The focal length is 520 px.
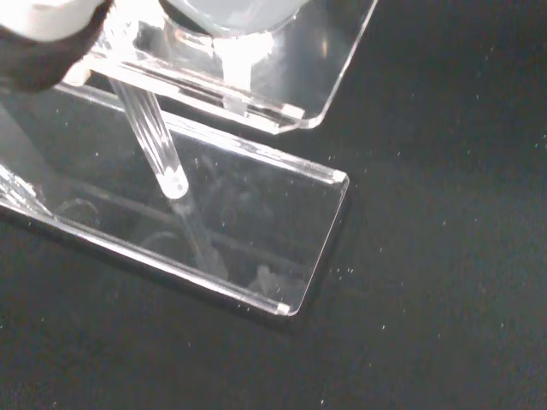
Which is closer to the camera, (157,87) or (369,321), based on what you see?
(157,87)

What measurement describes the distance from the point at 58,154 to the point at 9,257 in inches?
2.88

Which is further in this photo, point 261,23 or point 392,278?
point 392,278

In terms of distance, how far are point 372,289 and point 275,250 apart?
0.198ft

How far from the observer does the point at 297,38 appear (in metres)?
0.15

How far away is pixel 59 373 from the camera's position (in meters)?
0.29

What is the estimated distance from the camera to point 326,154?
34.0 centimetres

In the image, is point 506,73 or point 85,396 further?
point 506,73

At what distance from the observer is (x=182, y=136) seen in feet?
1.13

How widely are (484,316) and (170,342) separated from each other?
0.17 m

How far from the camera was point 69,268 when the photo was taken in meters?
0.31

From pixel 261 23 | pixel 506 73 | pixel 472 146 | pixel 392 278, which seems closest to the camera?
pixel 261 23

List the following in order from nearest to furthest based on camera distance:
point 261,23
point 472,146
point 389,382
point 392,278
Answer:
point 261,23
point 389,382
point 392,278
point 472,146

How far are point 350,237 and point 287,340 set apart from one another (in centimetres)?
7.2

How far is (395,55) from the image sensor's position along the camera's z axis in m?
0.37

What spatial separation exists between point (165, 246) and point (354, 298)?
4.56 inches

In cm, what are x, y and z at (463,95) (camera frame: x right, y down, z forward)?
(12.7, -7.5, 35.6)

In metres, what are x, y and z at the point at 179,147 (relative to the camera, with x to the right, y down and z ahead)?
(-0.063, -0.038, 0.342)

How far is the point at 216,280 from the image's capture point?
0.997ft

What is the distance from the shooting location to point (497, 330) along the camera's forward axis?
0.29 m

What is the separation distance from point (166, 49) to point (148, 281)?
183 millimetres

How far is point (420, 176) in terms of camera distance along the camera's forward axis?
1.086 ft

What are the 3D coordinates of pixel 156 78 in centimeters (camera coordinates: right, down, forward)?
(-3.5, -3.7, 15.4)
